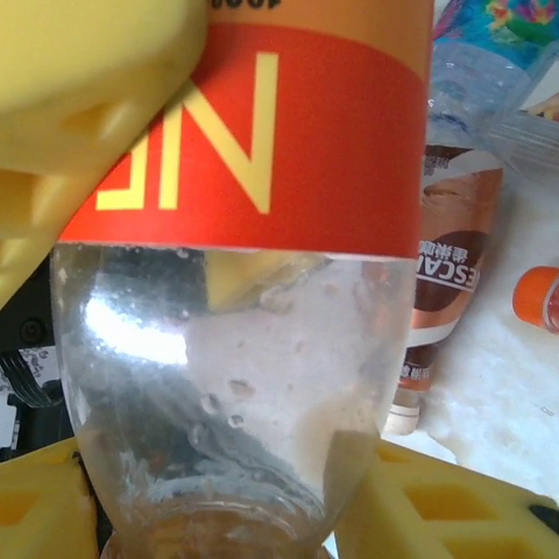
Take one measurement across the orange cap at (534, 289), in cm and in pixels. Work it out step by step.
Actual span ≈ 2.8 cm
Opposite edges: (525, 322), (541, 266)
Span in the image = √((541 − 525)² + (322 − 266)²) = 58 px
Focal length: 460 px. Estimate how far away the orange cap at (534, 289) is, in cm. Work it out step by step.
Distance from the camera = focal length × actual span ÷ span in the image = 460 × 2.8 ÷ 58 = 22.2 cm
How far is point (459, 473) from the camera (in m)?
0.072
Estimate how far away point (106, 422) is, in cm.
6.4
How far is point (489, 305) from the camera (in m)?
0.261
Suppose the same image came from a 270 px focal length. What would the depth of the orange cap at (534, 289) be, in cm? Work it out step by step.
Distance from the camera = focal length × actual span ÷ span in the image = 270 × 2.8 ÷ 58 = 13.0 cm
